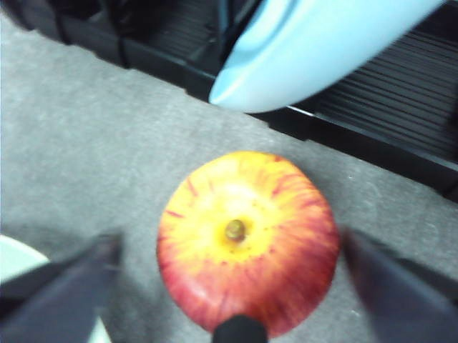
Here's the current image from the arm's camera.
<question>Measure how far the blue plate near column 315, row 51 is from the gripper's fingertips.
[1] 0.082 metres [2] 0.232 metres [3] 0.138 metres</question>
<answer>[1] 0.082 metres</answer>
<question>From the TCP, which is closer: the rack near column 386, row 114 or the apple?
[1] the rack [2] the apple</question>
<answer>[2] the apple</answer>
